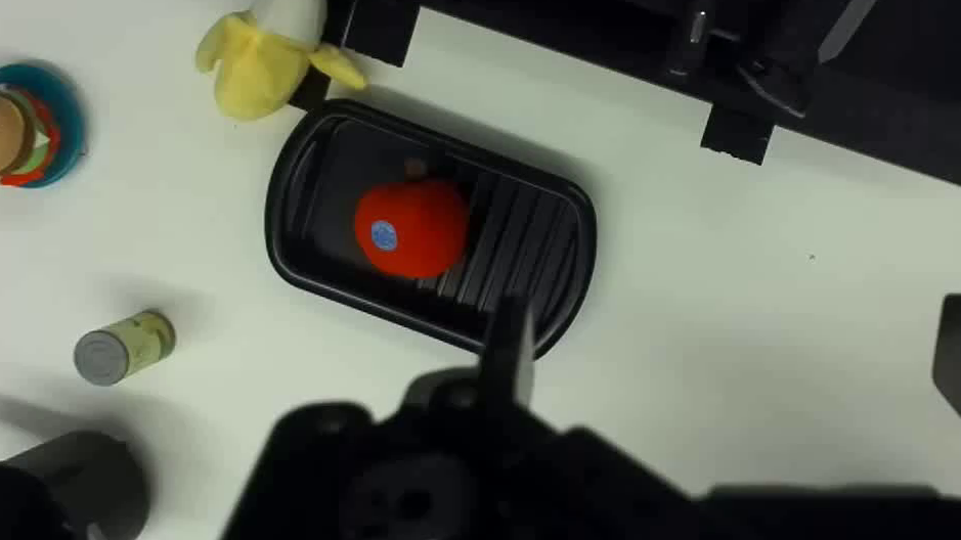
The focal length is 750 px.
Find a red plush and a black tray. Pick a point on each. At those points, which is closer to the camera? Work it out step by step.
Red plush: at (408, 221), depth: about 52.2 cm
Black tray: at (531, 239), depth: about 58.8 cm
Comparison: 52.2 < 58.8
Answer: red plush
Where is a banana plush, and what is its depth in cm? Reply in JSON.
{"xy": [263, 45], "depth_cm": 54.4}
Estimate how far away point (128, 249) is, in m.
0.61
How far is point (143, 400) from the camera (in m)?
0.63
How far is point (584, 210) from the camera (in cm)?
56.7
